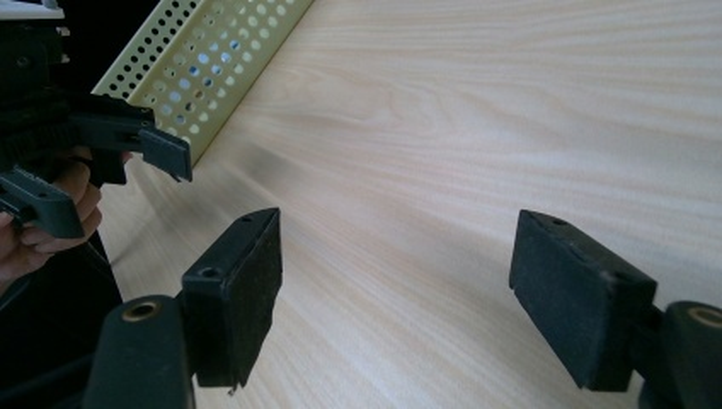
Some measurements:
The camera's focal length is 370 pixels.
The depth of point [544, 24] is 195 mm.
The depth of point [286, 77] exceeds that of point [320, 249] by 130 mm.
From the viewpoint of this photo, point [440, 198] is 184 mm away.
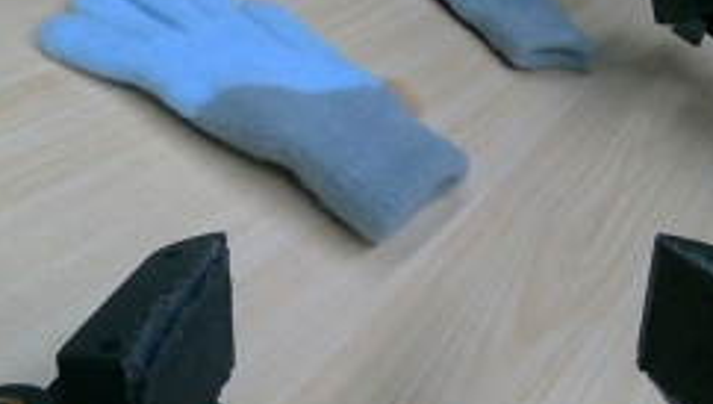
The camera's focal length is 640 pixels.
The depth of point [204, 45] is 209 mm.
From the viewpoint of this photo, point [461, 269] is 194 mm away.
